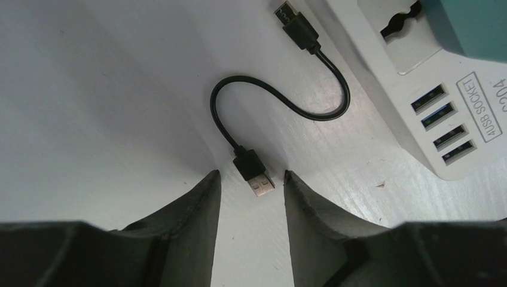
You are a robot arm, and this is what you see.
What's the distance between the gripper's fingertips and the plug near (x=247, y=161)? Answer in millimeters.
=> 12 mm
